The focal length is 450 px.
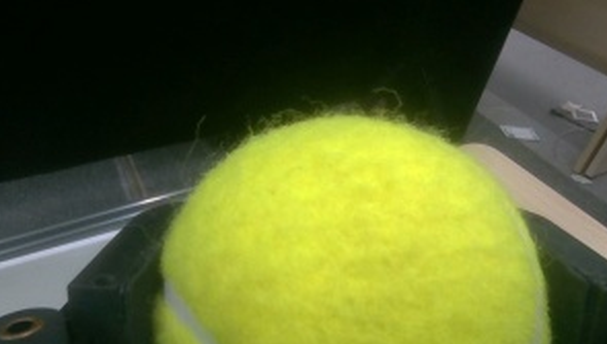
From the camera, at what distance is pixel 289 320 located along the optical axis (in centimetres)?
6.0

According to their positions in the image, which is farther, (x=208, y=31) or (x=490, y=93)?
(x=490, y=93)

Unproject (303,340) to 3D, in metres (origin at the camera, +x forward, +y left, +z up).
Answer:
(0.059, 0.000, -0.023)

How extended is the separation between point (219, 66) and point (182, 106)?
0.147m

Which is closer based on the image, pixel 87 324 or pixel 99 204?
pixel 87 324

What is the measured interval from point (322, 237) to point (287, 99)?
1.265 m

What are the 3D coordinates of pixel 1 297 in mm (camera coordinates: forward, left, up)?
(181, 128, -53)

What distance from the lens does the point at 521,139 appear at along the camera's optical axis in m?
1.758

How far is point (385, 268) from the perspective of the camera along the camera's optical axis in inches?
2.40

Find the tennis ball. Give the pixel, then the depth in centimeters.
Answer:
(354,283), 6.0 centimeters

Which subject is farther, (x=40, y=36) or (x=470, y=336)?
(x=40, y=36)

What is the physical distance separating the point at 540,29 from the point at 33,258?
1833mm

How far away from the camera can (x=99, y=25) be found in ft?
3.140

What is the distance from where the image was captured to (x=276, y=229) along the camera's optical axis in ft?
0.207

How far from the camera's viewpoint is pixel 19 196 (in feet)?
4.194

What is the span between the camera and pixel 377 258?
0.201 feet

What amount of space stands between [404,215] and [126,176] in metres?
1.439

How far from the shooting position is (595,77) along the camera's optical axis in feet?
7.378
